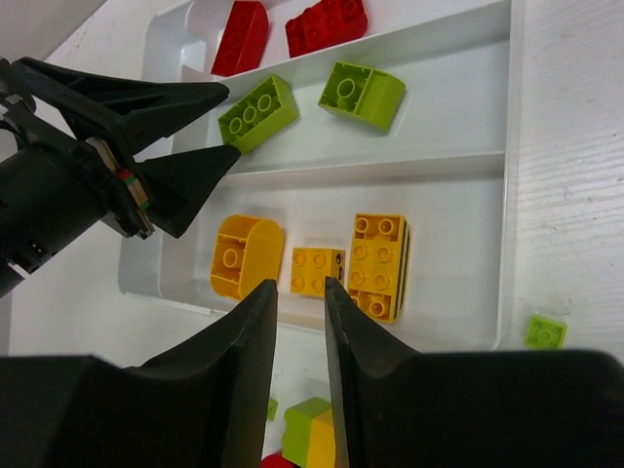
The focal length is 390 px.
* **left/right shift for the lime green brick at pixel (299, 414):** left 0.4 centimeters
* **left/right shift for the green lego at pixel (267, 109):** left 2.8 centimeters
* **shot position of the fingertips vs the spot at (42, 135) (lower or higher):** lower
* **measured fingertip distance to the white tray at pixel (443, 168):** 12.1 centimeters
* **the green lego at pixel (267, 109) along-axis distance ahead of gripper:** 17.5 centimeters
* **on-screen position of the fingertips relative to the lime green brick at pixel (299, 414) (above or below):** above
